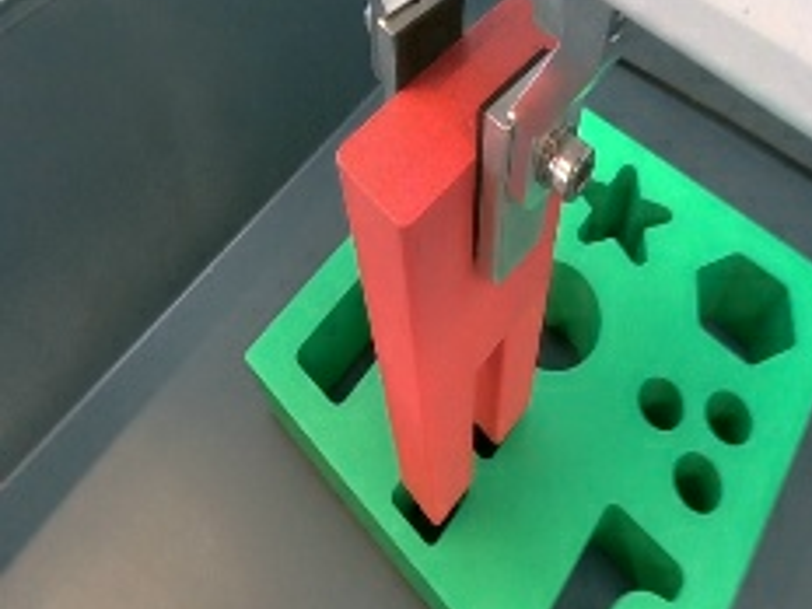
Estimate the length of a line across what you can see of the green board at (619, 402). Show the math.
True size ≈ 24.3 cm
Edge pixels: (410, 576), (799, 255)
Size in the image = √((799 - 410)² + (576 - 255)²) = 504 px
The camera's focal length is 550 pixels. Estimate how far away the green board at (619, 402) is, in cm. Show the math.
Distance = focal length × true size / size in the image = 550 × 24.3 / 504 = 26.5 cm
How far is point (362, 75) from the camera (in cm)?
42.7
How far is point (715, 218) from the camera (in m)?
0.31
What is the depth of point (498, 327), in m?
0.18
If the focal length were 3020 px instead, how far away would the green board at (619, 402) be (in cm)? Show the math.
Distance = focal length × true size / size in the image = 3020 × 24.3 / 504 = 145.6 cm
